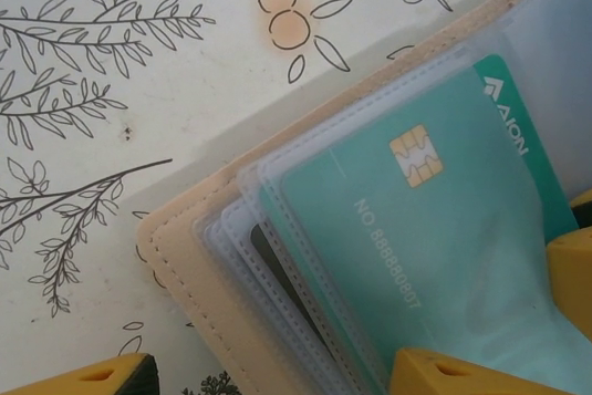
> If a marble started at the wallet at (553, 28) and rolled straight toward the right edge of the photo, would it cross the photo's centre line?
no
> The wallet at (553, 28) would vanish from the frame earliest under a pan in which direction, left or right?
left
